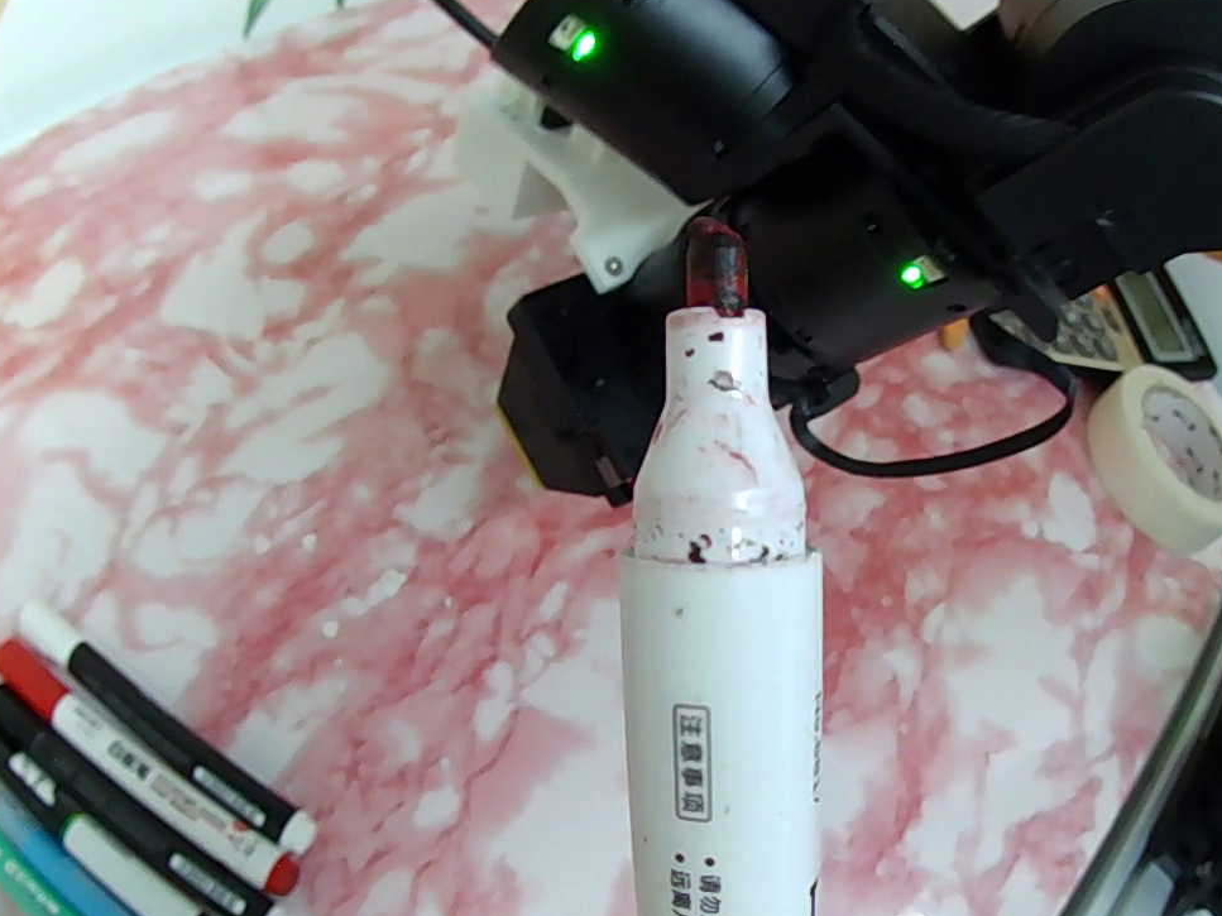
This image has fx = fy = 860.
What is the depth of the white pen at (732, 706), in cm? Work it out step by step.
Real size ≈ 1.5 cm
Opposite edges: (624, 706), (819, 706)
Apparent size = 819 - 624 = 195 px
Distance = focal length × real size / apparent size = 860 × 1.5 / 195 = 6.6 cm
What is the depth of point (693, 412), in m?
0.065
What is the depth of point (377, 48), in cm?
45.3
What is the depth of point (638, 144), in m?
0.162
